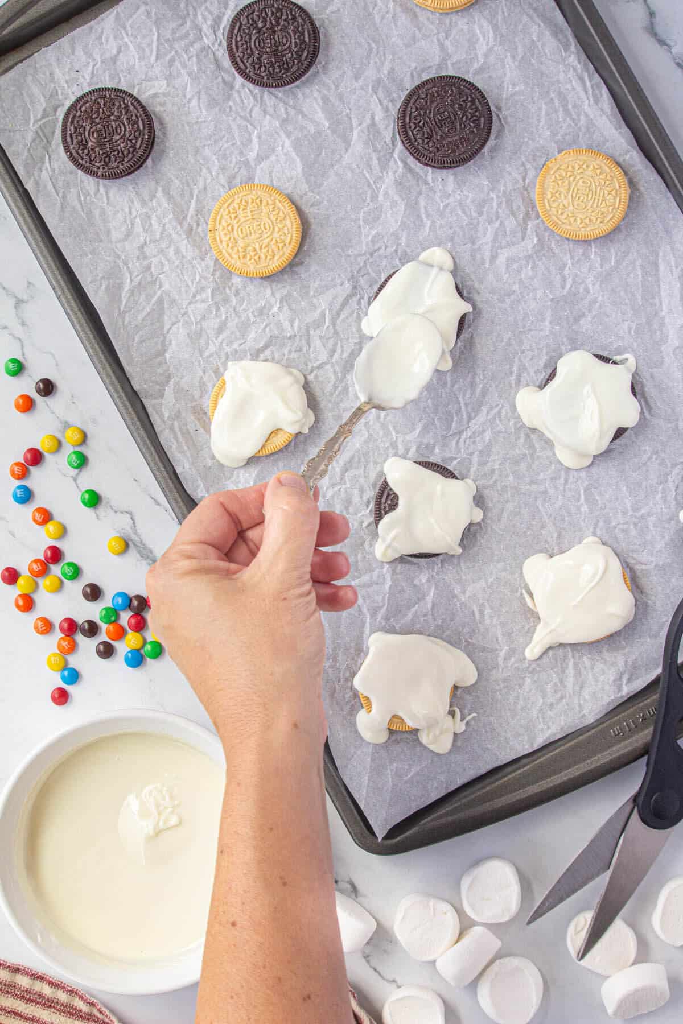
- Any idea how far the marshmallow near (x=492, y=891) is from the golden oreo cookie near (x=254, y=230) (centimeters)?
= 34.0
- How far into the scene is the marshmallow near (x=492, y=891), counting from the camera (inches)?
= 23.6
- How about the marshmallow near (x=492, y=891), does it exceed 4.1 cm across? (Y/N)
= N.
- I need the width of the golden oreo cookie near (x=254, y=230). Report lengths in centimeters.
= 4.4
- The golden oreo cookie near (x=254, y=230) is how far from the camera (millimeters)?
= 588
